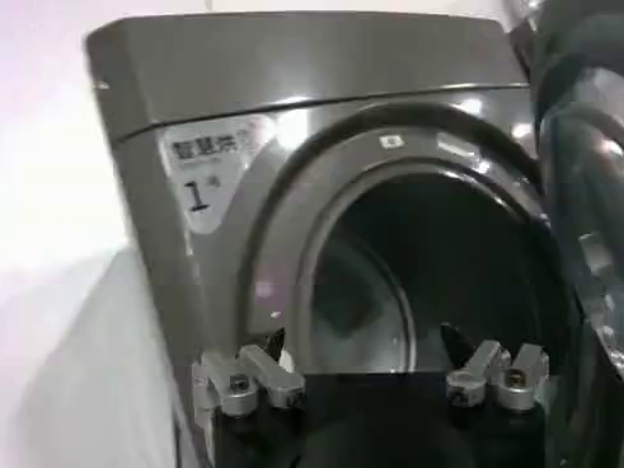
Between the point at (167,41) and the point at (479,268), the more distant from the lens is the point at (479,268).
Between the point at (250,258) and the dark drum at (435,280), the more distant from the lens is the dark drum at (435,280).
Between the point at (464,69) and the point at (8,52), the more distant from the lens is the point at (8,52).
